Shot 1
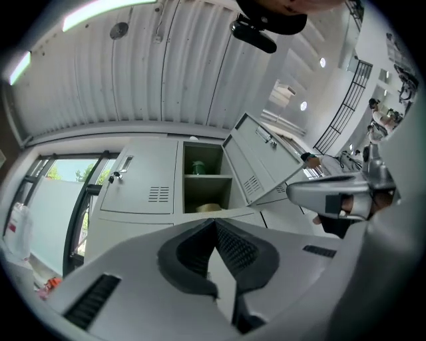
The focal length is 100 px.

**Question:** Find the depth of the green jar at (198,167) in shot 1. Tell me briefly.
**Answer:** 23.1 inches or so.

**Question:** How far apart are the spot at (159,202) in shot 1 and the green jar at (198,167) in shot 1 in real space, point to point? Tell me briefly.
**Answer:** I get 12.7 inches.

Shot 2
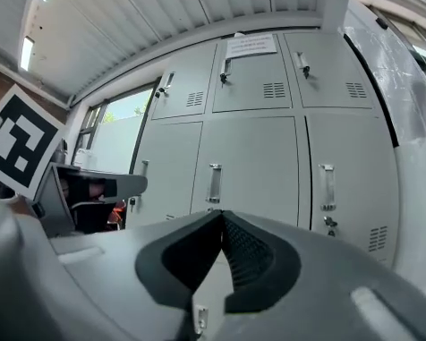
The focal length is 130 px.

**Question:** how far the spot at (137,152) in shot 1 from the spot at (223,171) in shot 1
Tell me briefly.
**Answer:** I'd say 19.7 inches.

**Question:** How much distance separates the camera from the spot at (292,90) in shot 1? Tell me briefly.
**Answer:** 111.3 inches, roughly.

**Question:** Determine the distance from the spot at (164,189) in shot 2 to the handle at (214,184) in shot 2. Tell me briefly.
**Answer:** They're about 7.1 inches apart.

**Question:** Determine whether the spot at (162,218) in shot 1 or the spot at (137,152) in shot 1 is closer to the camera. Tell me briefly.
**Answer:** It's the spot at (162,218) in shot 1.

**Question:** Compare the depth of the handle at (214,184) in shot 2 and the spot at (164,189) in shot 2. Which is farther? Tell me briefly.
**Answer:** The spot at (164,189) in shot 2 sits farther back.

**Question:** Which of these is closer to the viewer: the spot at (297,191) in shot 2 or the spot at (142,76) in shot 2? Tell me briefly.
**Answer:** The closer one is the spot at (297,191) in shot 2.

